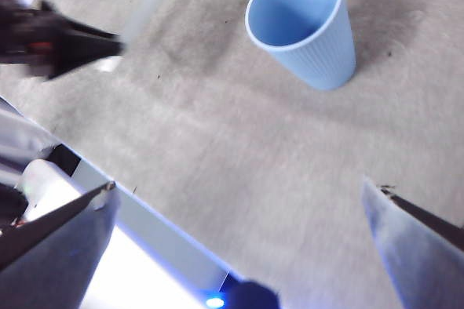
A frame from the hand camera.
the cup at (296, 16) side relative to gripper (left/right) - right
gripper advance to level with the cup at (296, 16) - 10 in
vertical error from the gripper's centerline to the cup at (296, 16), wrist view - up 2 in
